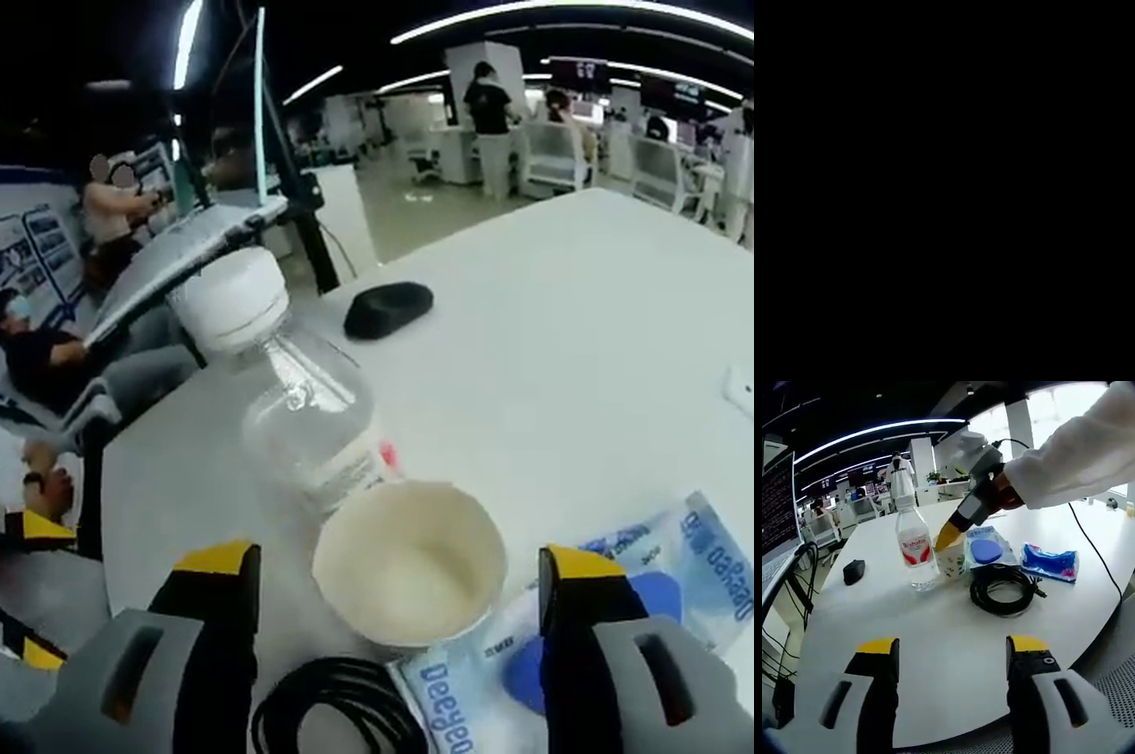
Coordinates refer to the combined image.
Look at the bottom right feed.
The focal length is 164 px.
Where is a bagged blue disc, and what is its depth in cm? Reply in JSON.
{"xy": [987, 548], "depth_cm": 40.5}
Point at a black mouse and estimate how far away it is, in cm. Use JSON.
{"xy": [854, 571], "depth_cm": 36.3}
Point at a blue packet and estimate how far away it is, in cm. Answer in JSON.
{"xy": [1049, 562], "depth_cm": 31.3}
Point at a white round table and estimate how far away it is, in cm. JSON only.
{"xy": [932, 638], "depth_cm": 21.8}
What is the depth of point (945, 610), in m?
0.26
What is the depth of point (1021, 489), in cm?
19.1
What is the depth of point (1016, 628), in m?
0.21
